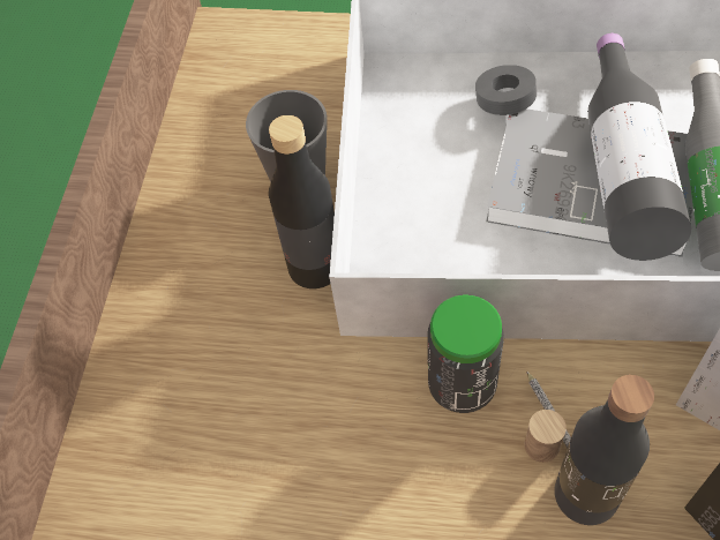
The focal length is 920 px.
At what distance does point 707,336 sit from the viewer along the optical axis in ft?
3.011

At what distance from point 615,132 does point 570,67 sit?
221 millimetres

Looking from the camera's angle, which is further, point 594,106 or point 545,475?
point 594,106

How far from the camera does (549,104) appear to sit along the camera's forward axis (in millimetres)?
1096

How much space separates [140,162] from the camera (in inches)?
42.02

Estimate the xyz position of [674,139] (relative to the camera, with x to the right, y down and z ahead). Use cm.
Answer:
(34.8, -14.5, 102.0)

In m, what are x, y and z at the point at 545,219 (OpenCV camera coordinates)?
(0.198, -0.054, 0.986)

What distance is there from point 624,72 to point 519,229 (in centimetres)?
20.4

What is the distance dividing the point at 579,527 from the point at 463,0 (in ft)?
1.979

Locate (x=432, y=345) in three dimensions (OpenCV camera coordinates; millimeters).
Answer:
(65, 68, 826)

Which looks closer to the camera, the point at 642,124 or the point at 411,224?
the point at 642,124

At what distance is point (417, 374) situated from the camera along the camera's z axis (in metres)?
0.931

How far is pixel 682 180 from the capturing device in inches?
39.00

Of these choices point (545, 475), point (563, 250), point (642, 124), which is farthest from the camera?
point (563, 250)

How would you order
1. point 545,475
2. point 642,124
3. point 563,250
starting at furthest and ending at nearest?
point 563,250 → point 642,124 → point 545,475

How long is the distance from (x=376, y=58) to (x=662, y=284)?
0.492m

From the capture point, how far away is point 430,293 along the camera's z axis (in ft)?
2.865

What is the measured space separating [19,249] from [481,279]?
5.070ft

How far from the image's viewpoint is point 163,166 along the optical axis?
3.579 feet

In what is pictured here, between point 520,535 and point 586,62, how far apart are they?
23.10 inches

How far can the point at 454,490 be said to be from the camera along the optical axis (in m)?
0.866

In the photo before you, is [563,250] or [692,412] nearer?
[692,412]

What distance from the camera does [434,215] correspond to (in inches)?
40.37
